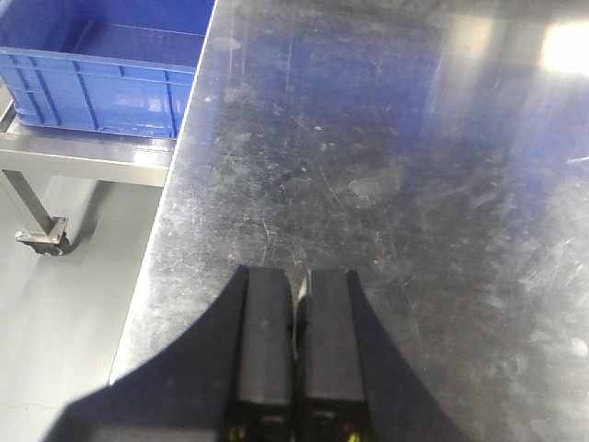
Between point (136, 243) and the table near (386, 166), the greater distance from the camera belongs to point (136, 243).
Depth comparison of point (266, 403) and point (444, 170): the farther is point (444, 170).
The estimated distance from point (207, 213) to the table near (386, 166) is 12.6cm.
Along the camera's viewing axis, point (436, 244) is 27.7cm out.
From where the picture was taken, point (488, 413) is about 22.2cm away.
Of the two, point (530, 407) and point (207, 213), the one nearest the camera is point (530, 407).
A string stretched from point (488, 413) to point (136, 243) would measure 108.3cm.
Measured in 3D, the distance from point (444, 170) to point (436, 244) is 6.2cm.
